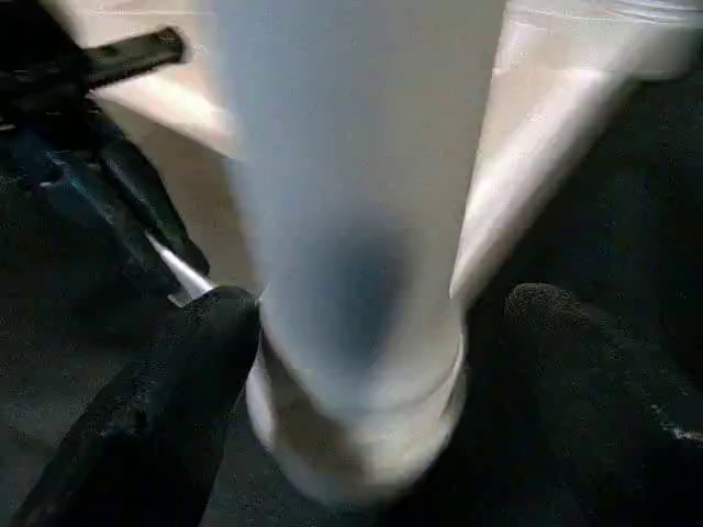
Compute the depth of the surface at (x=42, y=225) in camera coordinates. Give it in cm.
Looks like 26.7 cm.

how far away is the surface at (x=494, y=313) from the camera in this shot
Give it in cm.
Estimated at 22.4 cm.

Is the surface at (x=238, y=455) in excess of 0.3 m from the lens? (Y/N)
N.

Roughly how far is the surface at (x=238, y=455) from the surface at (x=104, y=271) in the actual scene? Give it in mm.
Roughly 136 mm in a straight line.

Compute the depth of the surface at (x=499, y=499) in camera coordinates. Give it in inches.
Maybe 6.5 in.

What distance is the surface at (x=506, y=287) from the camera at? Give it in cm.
That's 23.4 cm.

